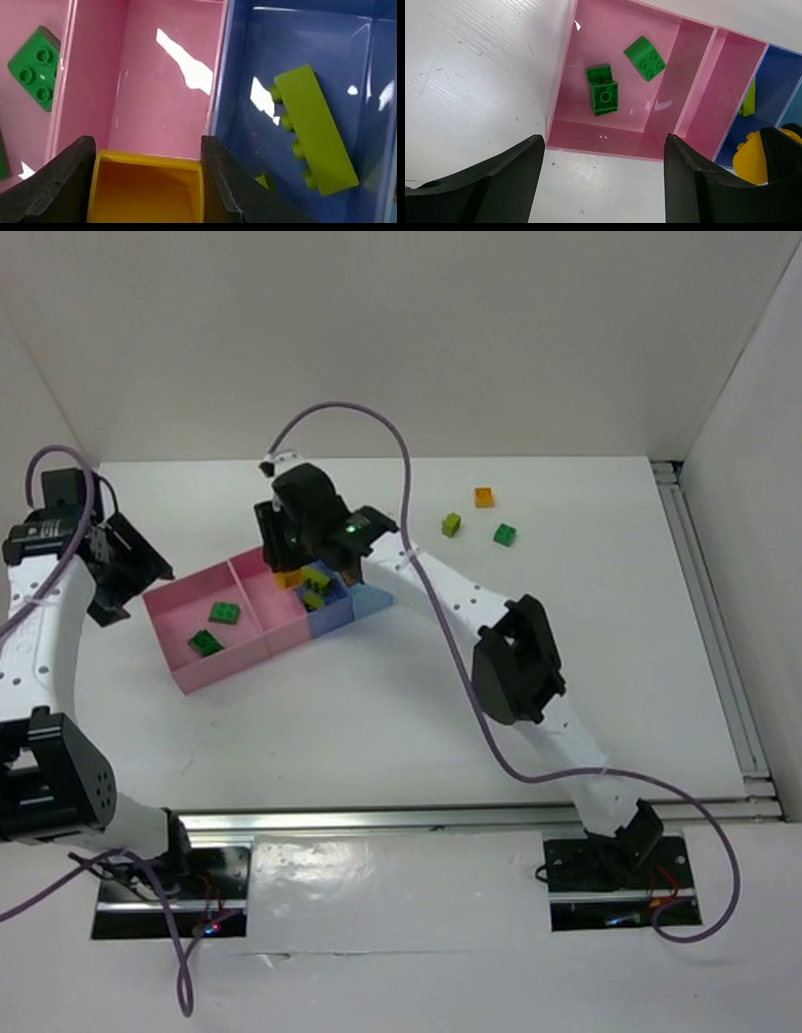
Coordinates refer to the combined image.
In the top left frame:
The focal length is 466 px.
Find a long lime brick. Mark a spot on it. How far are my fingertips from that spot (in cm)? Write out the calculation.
Where the fingertips would meet: at (147, 145), depth ≈ 14.9 cm
Long lime brick: at (317, 128), depth ≈ 22.7 cm
Ahead = object depth - fingertip depth = 22.7 - 14.9 = 7.8 cm
Right of the fingertips ≈ 8.0 cm
Down from the fingertips ≈ 0.1 cm
Total distance = √(ahead² + right² + down²) = √(7.8² + 8.0² + 0.1²) = 11.2 cm
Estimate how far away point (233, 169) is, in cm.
11.0
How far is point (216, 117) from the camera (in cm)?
20.3
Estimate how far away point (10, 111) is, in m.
0.304
